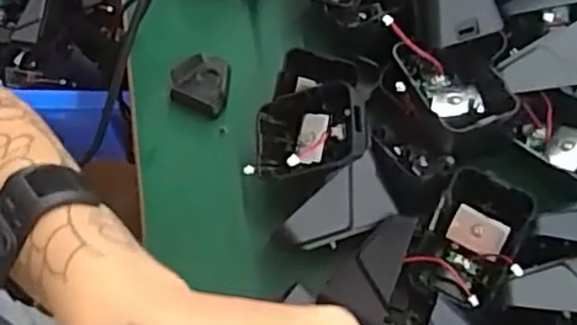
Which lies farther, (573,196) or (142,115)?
(142,115)

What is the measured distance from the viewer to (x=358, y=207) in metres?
0.36

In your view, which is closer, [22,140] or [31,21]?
[22,140]

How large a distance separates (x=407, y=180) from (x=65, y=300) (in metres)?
0.18

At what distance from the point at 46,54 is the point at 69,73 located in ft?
0.12

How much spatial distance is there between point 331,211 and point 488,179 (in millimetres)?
83

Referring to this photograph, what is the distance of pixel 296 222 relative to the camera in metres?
0.35

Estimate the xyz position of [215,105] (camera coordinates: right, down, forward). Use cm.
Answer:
(-4.5, -3.5, 41.5)

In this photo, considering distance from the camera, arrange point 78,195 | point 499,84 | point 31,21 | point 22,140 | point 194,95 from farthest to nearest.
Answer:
point 31,21 > point 194,95 > point 499,84 > point 22,140 > point 78,195

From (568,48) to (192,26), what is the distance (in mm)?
229

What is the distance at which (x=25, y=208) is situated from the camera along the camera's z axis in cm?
29.9

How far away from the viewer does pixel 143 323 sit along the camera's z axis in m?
0.24

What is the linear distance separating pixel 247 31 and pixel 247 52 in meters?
0.02

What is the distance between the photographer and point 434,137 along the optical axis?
38.4 centimetres

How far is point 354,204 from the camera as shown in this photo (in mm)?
360

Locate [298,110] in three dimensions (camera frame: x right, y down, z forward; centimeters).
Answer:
(0.6, -2.9, 37.3)

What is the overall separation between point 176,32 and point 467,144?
0.20 m

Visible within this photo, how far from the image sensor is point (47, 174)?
31.1cm

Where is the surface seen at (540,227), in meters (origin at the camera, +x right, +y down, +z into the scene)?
(0.125, 0.032, 0.345)

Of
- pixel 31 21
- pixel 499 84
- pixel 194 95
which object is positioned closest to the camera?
pixel 499 84

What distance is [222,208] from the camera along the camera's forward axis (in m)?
0.42

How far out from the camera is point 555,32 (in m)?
0.38

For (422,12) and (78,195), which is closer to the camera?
(78,195)
